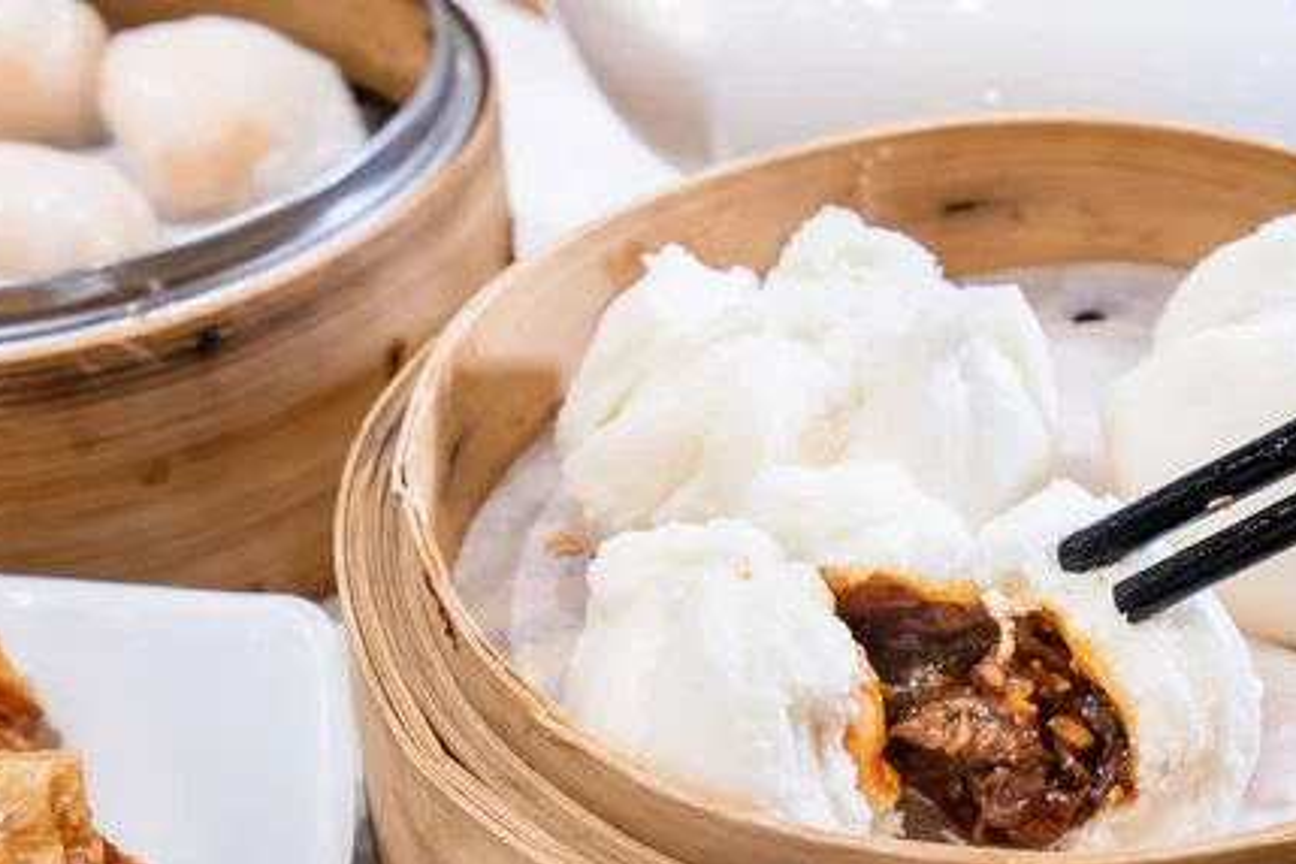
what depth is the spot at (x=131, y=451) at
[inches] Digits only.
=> 15.8
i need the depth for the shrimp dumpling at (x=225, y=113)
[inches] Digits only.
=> 17.8
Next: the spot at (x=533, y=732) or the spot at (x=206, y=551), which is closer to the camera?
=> spot at (x=533, y=732)
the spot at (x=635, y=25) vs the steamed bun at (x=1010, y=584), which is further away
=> spot at (x=635, y=25)
